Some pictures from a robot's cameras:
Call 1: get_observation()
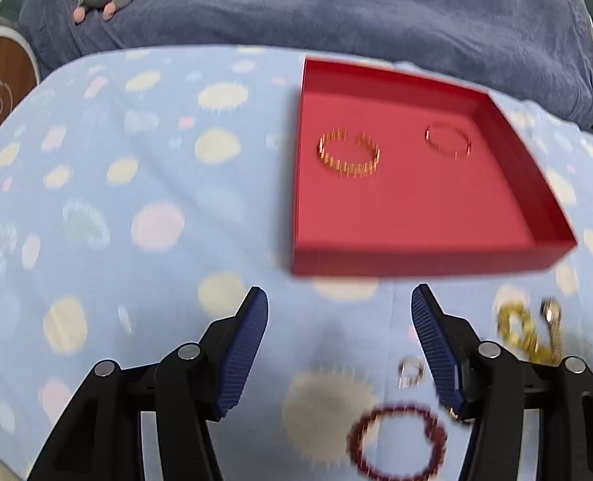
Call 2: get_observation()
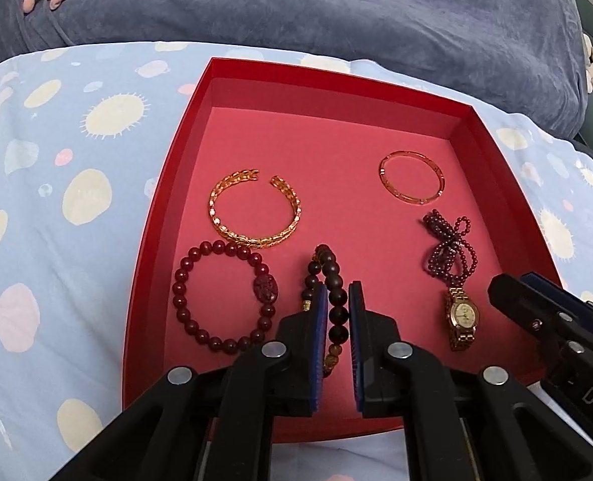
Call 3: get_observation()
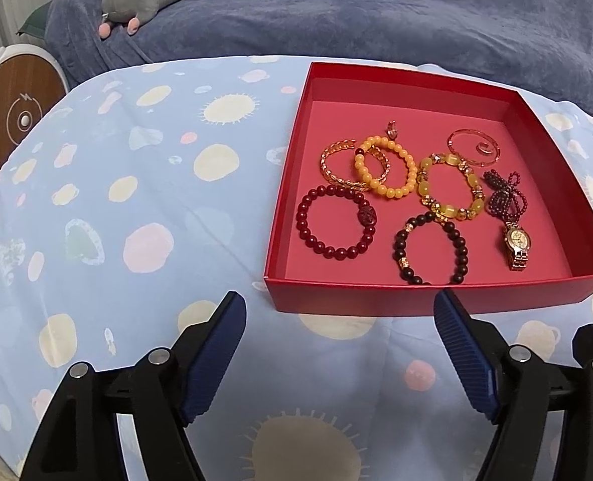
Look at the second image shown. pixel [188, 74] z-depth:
27 cm
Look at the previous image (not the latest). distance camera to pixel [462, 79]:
69 cm
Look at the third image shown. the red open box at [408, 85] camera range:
28 cm
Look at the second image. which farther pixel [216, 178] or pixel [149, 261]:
pixel [216, 178]
